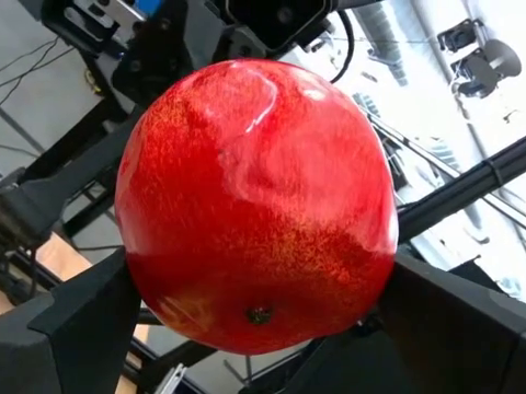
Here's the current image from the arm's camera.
Any idea how wide the dark red apple @ 255,208 is? Give it in mm. Digits only. Answer: 65
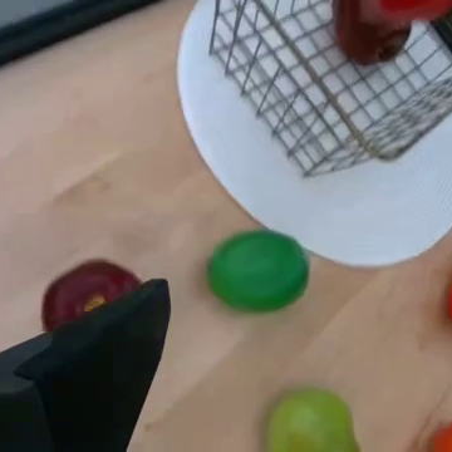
Any idea how wide the pebbled green lime @ 258,270 is? Give it in mm. Digits only. Answer: 79
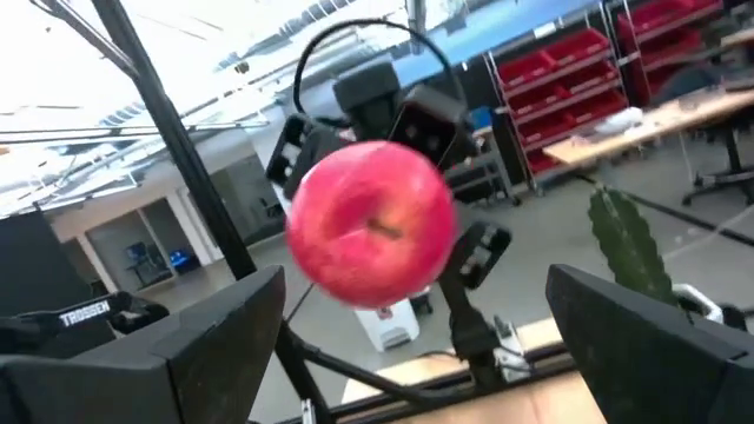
Any idea how wide the large red apple @ 372,211 is? Give it in mm. Digits only. Answer: 72
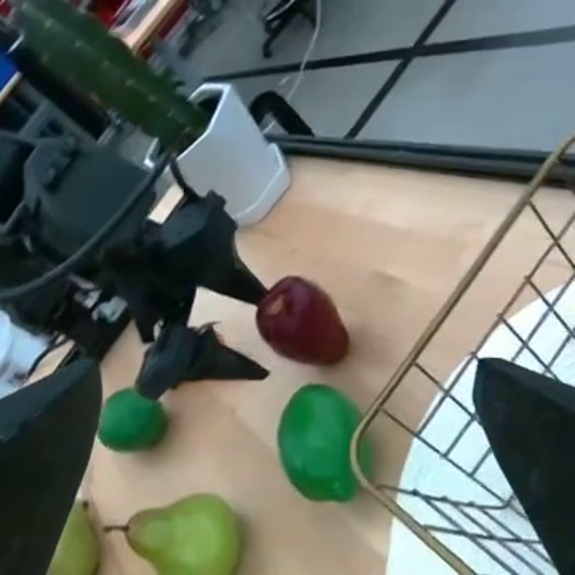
Any idea how wide the glossy dark red apple @ 301,325 is? Give it in mm. Digits only. Answer: 85
